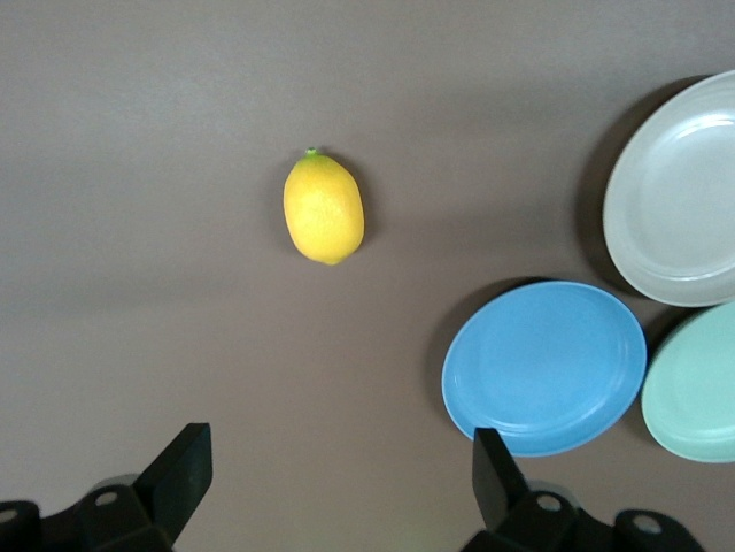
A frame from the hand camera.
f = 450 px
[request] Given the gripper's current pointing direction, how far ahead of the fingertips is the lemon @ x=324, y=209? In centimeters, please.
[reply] 18.2 cm
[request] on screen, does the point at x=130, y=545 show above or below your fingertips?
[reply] below
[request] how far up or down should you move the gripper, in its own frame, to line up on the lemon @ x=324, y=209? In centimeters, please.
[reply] 10.0 cm up
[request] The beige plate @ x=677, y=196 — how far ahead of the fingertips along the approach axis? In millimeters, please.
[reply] 230 mm
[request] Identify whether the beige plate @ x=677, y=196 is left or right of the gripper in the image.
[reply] right
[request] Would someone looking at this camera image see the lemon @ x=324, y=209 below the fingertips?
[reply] no
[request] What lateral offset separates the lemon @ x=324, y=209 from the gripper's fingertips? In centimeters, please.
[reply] 2.5 cm to the left
